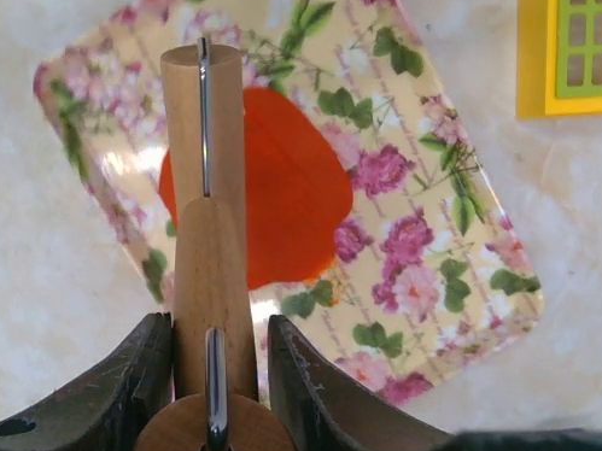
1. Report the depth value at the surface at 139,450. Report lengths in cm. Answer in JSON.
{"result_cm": 8.7}
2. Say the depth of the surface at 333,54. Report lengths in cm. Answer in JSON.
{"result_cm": 32.7}
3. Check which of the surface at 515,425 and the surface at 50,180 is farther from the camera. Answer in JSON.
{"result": "surface at 515,425"}
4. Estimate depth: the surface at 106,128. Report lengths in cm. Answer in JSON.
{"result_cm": 30.9}
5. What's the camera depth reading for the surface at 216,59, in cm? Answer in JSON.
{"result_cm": 18.9}
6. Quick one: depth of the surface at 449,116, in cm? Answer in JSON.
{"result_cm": 33.5}
